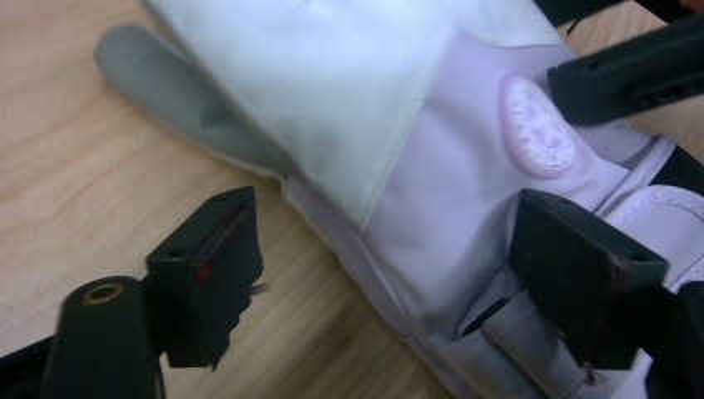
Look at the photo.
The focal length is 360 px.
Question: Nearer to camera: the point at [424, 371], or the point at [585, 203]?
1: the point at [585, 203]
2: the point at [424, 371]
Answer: 1: the point at [585, 203]

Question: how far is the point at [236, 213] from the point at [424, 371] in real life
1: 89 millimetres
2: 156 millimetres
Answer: 1: 89 millimetres

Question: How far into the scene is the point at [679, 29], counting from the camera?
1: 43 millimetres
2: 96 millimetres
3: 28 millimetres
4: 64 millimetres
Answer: 2: 96 millimetres

